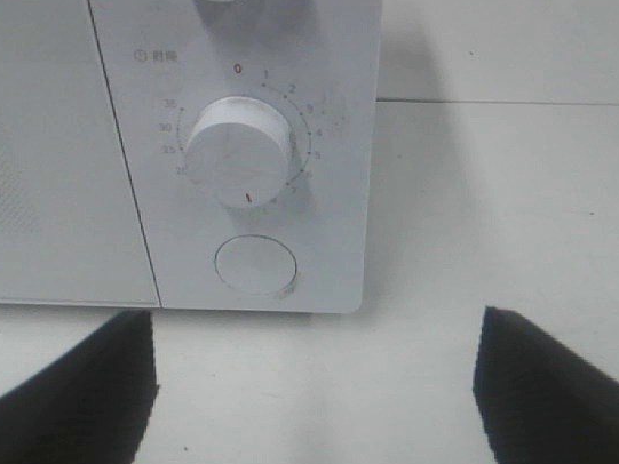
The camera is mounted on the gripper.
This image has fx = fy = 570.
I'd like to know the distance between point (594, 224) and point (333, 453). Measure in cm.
21.9 cm
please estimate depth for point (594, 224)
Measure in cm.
34.8 cm
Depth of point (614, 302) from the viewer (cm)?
29.8 cm
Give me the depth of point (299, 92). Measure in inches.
7.7 in
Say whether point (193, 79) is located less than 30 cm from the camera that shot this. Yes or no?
yes
